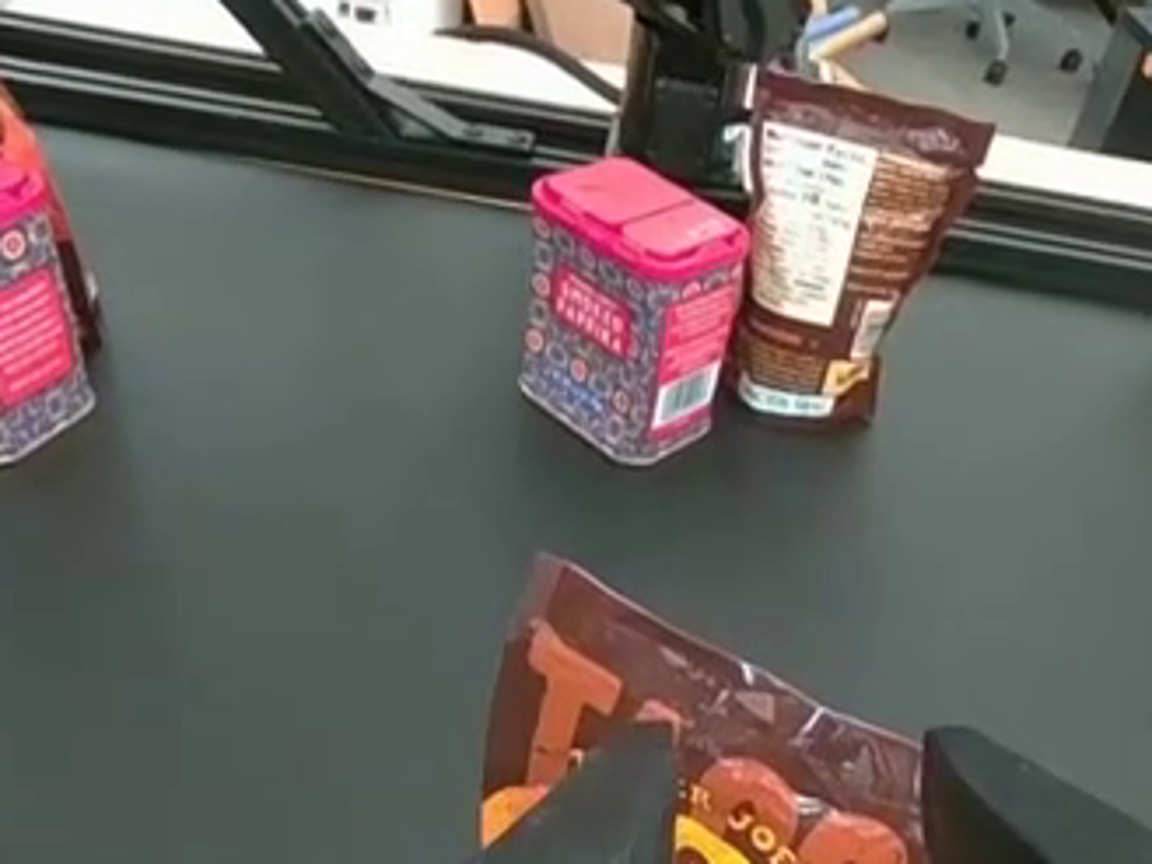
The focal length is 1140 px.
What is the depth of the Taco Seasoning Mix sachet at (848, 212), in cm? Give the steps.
Actual size ≈ 11.8 cm
Opposite edges: (796, 424), (878, 95)
Size in the image = √((878 − 796)² + (424 − 95)²) = 339 px
Depth = focal length × actual size ÷ size in the image = 1140 × 11.8 ÷ 339 = 39.7 cm
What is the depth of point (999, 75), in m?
3.300
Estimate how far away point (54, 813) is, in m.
0.271
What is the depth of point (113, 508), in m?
0.345
